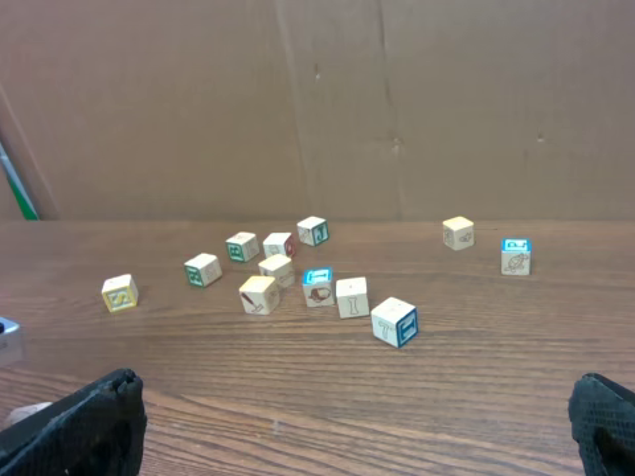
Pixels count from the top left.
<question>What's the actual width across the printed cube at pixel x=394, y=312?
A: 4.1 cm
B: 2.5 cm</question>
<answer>A</answer>
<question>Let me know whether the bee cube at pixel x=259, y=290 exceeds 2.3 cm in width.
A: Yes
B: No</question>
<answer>A</answer>
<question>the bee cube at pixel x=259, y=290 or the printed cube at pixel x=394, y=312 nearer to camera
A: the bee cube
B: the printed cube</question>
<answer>B</answer>
